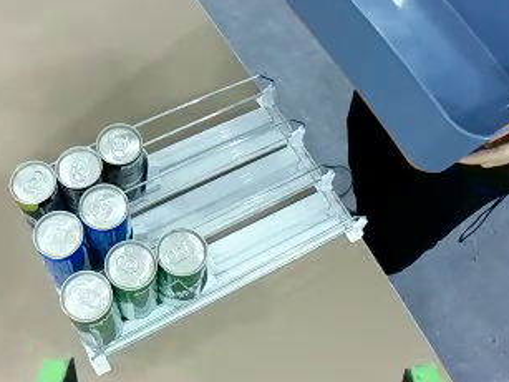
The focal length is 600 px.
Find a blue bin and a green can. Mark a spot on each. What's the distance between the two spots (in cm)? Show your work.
Blue bin: pixel (436, 39), depth ≈ 62.0 cm
Green can: pixel (183, 249), depth ≈ 59.4 cm
Gap in the image plane ≈ 36.1 cm
Depth gap = 62.0 - 59.4 = 2.6 cm
Straight-line distance = sqrt(gap in the image plane^2 + depth gap^2) = sqrt(36.1^2 + 2.6^2) = 36.2 cm
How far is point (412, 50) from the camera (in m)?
0.613
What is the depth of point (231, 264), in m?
0.733
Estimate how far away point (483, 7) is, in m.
0.593
